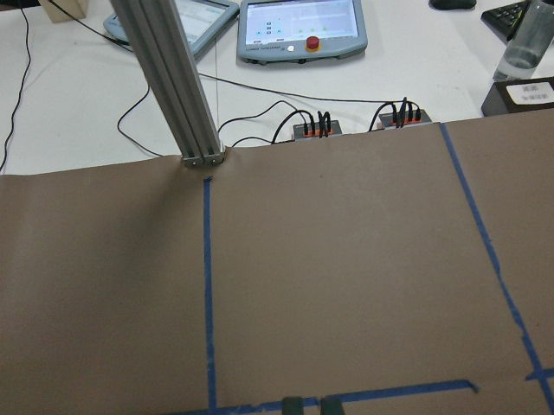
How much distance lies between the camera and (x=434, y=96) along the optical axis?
2.758 ft

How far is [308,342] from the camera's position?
514 mm

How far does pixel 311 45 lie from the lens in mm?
896

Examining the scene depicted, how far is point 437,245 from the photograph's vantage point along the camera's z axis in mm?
565

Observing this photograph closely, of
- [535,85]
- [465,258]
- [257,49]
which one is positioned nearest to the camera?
[465,258]

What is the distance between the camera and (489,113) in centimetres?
78.3

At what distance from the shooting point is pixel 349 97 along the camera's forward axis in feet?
2.818

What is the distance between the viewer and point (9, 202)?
66.3 cm

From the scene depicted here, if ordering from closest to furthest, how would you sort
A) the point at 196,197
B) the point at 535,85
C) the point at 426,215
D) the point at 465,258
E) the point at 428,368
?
the point at 428,368 → the point at 465,258 → the point at 426,215 → the point at 196,197 → the point at 535,85

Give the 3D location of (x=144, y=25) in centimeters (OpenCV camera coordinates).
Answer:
(-15.3, -20.7, 45.8)

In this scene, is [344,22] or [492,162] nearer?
[492,162]

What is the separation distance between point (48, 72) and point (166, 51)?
66.9 centimetres

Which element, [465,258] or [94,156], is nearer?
[465,258]

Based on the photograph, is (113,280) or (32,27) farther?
(32,27)

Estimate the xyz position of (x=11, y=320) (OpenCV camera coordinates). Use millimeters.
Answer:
(-375, 161, 561)

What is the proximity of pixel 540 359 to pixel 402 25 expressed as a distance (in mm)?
785

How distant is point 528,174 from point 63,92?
0.972m

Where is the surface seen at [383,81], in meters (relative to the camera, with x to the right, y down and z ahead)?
(0.229, -0.272, 0.874)

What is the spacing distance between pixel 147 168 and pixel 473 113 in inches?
25.29

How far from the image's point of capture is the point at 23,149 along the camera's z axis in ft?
2.829

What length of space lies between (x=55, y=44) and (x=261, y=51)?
1.832ft

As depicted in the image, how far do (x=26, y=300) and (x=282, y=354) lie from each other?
0.377 metres

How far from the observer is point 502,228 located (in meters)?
0.569
